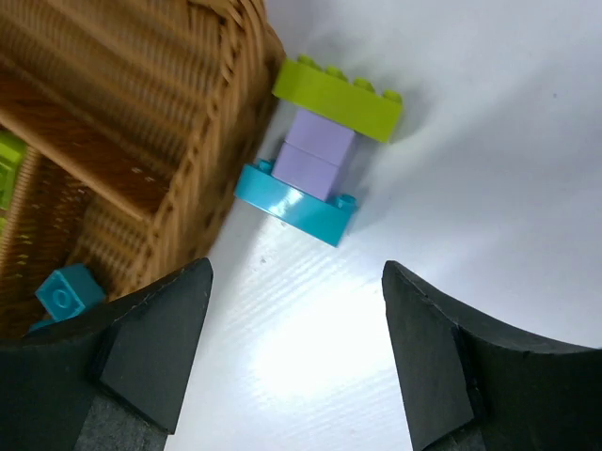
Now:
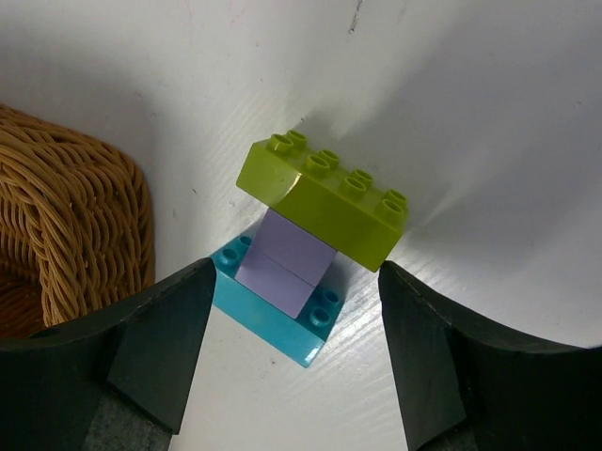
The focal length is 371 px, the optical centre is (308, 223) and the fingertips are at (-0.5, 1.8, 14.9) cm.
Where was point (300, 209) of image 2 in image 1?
[326, 103]
